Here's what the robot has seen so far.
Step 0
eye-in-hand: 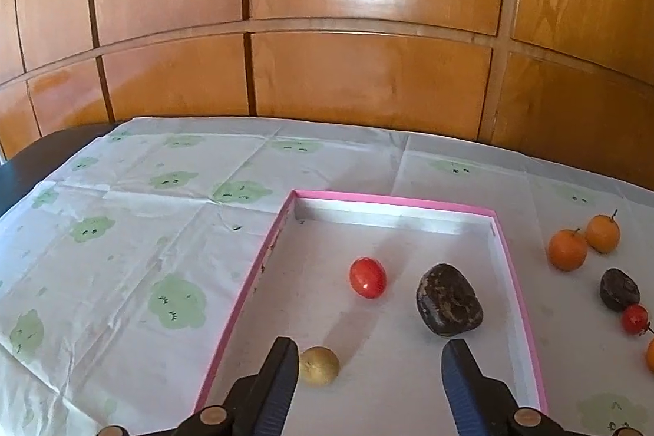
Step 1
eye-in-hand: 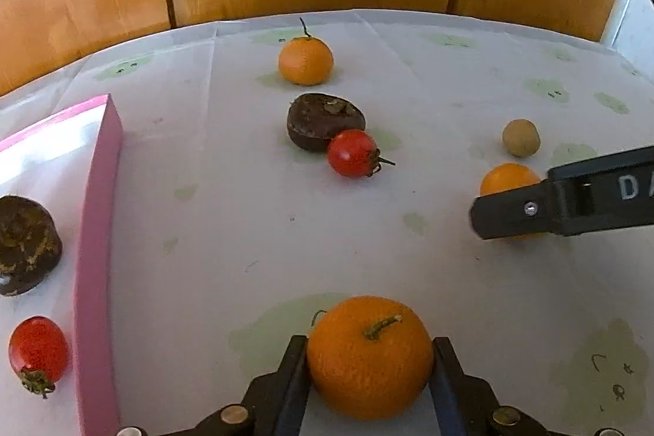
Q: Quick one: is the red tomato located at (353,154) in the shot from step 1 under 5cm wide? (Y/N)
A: Y
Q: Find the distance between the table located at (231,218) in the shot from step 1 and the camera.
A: The table located at (231,218) in the shot from step 1 sits about 16.4cm away.
